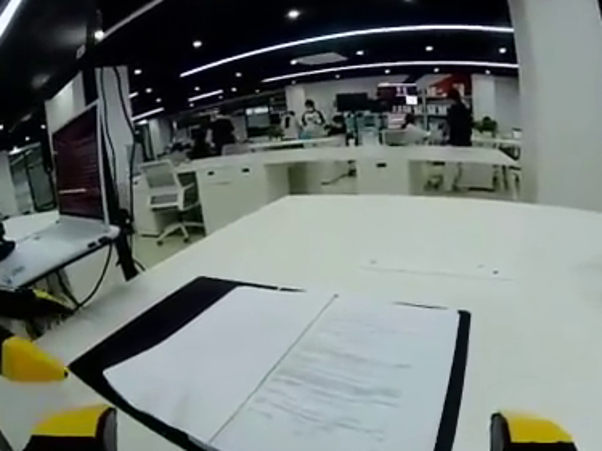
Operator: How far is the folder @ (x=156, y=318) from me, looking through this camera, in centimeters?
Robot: Maybe 49.4 centimeters.
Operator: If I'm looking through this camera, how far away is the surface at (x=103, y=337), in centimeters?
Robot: Roughly 44.7 centimeters.
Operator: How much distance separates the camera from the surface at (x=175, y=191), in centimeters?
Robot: Looks like 320.2 centimeters.
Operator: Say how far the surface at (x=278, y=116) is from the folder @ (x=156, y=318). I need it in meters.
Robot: Looks like 5.773 meters.
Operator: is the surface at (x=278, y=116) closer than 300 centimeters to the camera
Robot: no
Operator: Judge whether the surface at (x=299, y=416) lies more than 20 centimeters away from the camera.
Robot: yes
